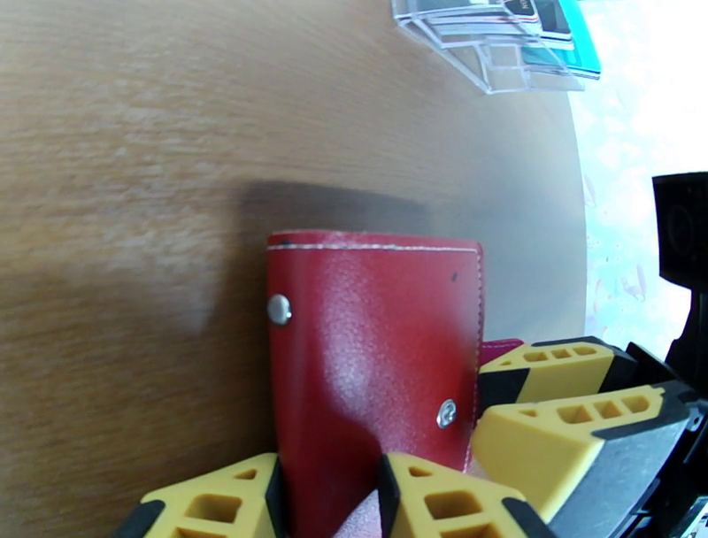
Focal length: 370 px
Q1. How far is the point at (100, 183) from me, looking through this camera?
1) 101 millimeters
2) 62 millimeters
A1. 2

Q2. Determine whether the point at (215, 112) or the point at (373, 177) is closer to the camera.
1) the point at (373, 177)
2) the point at (215, 112)
A2. 2

Q3. Which is at less depth: the point at (308, 467) or the point at (523, 234)?
1) the point at (308, 467)
2) the point at (523, 234)
A3. 1

Q4. How far off is the point at (319, 320) from whoever took this picture?
1) 19 millimeters
2) 37 millimeters
3) 72 millimeters
4) 10 millimeters
A4. 3

Q5. what is distance of the point at (161, 250) to the camera
1) 73 millimeters
2) 148 millimeters
A5. 1

